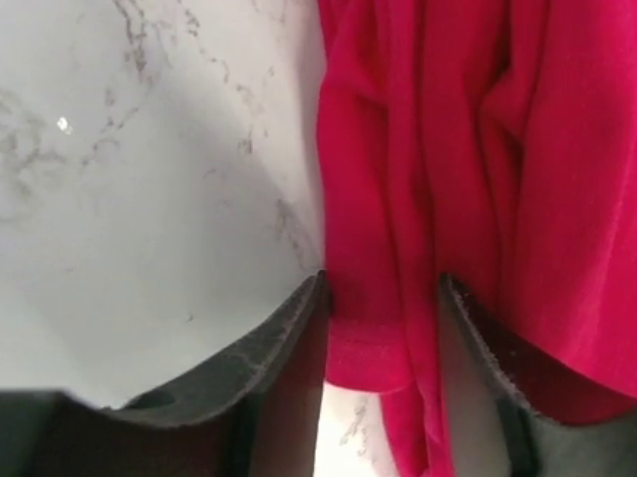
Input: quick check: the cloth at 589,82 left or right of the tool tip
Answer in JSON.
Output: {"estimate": "right"}
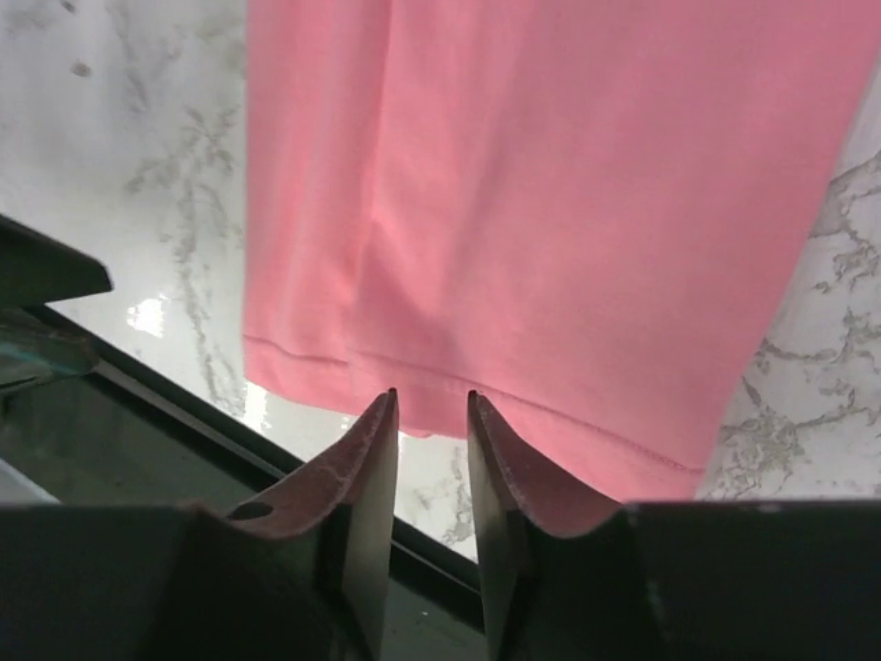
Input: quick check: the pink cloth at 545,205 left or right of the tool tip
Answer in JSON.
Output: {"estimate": "right"}
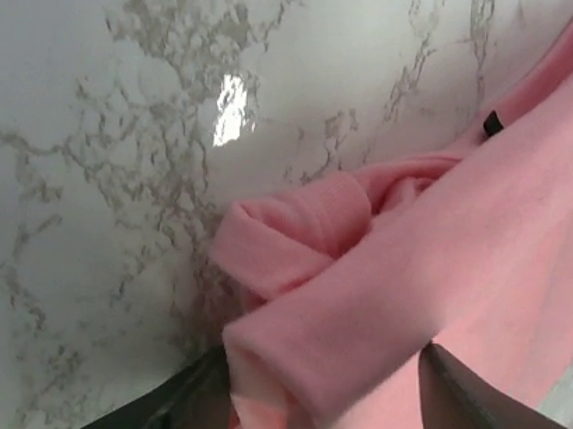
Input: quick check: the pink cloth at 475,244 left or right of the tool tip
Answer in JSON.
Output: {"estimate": "right"}
